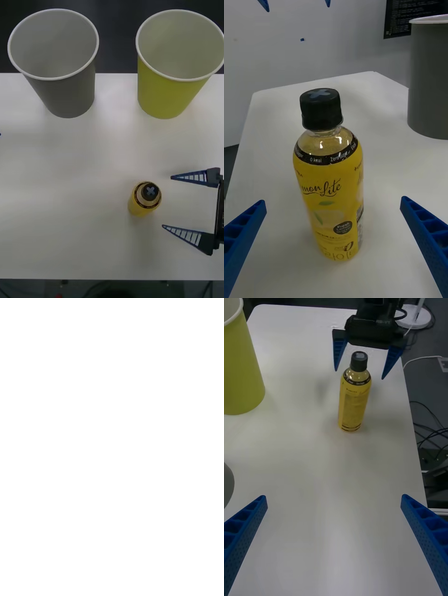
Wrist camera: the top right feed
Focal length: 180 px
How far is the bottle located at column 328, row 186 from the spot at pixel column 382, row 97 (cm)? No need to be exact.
57 cm

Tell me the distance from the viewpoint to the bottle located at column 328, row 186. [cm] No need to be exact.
15 cm

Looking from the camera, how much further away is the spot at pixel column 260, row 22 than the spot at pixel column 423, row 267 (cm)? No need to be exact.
113 cm

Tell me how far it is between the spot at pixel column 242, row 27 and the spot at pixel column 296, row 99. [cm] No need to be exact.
108 cm

